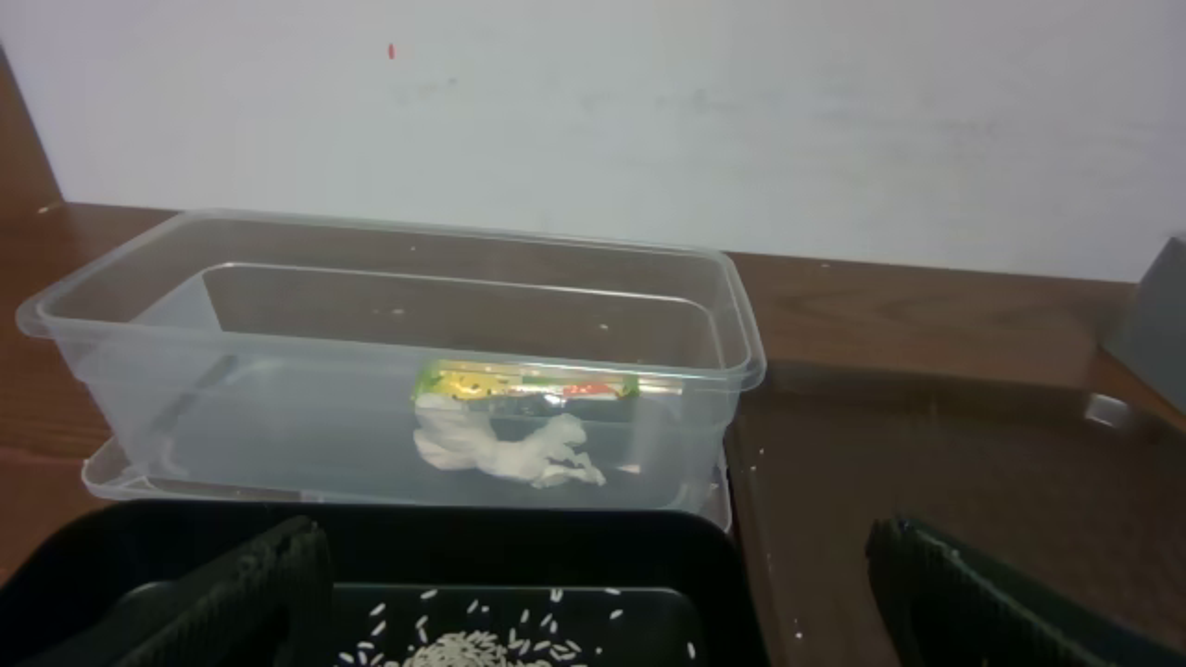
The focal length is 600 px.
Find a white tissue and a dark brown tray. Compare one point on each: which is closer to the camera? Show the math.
White tissue: at (458, 445), depth ≈ 28.5 cm
Dark brown tray: at (1034, 469), depth ≈ 36.1 cm
Compare the depths: 28.5 < 36.1
Closer: white tissue
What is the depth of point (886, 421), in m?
0.391
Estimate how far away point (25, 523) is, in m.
0.287
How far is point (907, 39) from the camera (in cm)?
50.6
